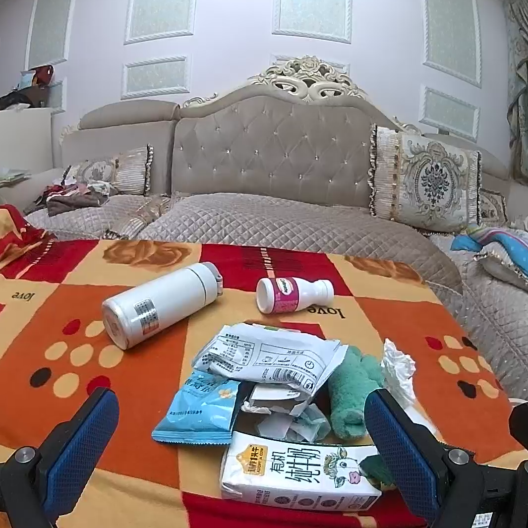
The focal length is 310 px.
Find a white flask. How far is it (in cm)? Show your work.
Pixel: (157, 304)
Edges: (151, 280), (174, 323)
Apparent span = √((174 − 151)² + (323 − 280)²) = 49 px
Real span ≈ 6.1 cm
Distance from the camera = focal length × real span / apparent span = 310 × 6.1 / 49 = 38.6 cm
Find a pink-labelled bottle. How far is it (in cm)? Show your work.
Pixel: (291, 294)
Edges: (294, 277), (295, 311)
Apparent span = √((295 − 294)² + (311 − 277)²) = 34 px
Real span ≈ 4.7 cm
Distance from the camera = focal length × real span / apparent span = 310 × 4.7 / 34 = 42.9 cm
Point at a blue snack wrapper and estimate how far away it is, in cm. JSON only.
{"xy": [197, 413], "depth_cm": 22.6}
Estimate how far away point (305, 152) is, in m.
1.418
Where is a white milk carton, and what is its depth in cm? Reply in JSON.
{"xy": [296, 475], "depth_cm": 19.1}
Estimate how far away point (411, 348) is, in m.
0.372
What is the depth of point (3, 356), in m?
0.314
